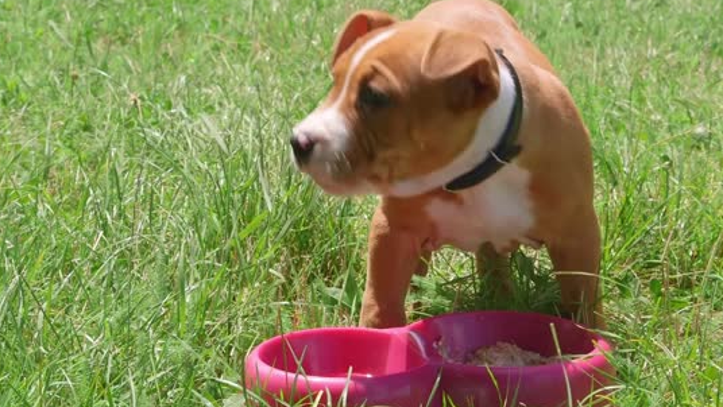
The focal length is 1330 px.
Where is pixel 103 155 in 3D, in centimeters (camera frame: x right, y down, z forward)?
(-76, -14, 392)

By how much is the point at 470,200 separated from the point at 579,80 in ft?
7.45

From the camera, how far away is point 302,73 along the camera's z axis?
16.1ft

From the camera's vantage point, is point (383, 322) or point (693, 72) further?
point (693, 72)

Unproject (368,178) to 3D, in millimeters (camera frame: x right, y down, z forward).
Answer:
(15, -51, 2736)

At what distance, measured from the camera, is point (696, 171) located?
3949 millimetres

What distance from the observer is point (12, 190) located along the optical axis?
11.7ft

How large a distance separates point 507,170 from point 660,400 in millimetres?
611

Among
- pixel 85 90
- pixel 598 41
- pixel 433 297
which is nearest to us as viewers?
pixel 433 297

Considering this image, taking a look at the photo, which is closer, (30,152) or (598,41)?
(30,152)

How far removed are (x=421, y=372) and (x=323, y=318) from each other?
629mm

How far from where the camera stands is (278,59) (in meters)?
5.16

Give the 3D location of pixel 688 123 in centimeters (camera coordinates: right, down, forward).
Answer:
(113, -28, 458)

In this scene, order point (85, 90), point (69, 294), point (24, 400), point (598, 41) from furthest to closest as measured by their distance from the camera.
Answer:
1. point (598, 41)
2. point (85, 90)
3. point (69, 294)
4. point (24, 400)

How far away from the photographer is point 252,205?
11.4 feet

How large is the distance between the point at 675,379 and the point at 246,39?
3421 mm

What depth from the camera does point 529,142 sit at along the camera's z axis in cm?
292

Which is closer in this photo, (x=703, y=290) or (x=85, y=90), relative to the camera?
(x=703, y=290)

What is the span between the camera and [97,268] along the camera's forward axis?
10.4ft

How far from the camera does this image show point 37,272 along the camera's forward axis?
306 centimetres

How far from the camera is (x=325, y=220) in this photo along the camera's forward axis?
352 centimetres

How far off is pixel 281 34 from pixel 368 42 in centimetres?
290

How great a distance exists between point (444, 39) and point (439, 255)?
120 centimetres
